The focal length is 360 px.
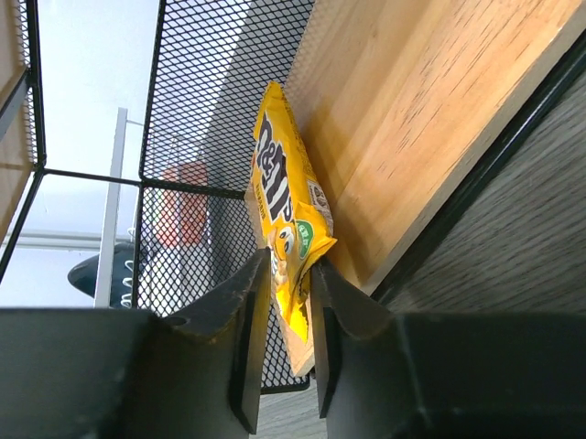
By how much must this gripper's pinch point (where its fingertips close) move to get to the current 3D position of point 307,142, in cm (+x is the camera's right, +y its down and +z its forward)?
(1.0, -6.0, 4.9)

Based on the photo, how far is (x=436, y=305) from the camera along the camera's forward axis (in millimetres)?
130

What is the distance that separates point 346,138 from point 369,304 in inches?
3.73

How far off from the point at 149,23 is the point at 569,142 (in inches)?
17.37

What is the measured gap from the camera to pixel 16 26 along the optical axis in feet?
0.587

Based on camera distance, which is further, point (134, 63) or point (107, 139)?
point (107, 139)

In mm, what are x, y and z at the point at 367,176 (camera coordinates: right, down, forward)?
(30, -17, 148)

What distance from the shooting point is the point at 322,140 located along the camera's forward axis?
7.22 inches

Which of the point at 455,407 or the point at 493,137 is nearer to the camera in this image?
the point at 455,407

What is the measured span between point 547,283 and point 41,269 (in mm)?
823

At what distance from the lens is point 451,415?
0.033 m

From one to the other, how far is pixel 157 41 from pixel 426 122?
0.532 ft

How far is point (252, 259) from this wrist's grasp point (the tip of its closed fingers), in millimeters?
22

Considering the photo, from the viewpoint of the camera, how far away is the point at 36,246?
70.5 centimetres

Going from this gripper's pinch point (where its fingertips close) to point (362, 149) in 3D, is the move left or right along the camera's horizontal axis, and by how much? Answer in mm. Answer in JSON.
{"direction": "right", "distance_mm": 32}

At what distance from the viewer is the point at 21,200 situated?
20.5cm

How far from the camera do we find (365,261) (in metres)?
0.144

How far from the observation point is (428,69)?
12.2 centimetres

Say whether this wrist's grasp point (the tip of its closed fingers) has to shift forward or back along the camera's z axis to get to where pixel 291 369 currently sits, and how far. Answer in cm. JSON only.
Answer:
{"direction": "forward", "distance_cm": 4.4}

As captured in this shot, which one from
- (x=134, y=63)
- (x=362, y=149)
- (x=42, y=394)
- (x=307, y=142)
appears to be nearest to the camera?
(x=42, y=394)

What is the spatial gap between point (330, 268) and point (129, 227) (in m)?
0.698

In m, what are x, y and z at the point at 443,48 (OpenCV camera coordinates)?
(0.049, -0.056, 0.117)

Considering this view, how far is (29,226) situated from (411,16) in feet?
2.617

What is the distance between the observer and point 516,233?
0.106 m

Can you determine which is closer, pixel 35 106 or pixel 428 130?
pixel 428 130

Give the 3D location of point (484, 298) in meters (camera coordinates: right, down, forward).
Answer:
(0.060, 0.025, 0.113)

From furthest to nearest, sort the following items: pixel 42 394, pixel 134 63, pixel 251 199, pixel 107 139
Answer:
1. pixel 107 139
2. pixel 134 63
3. pixel 251 199
4. pixel 42 394
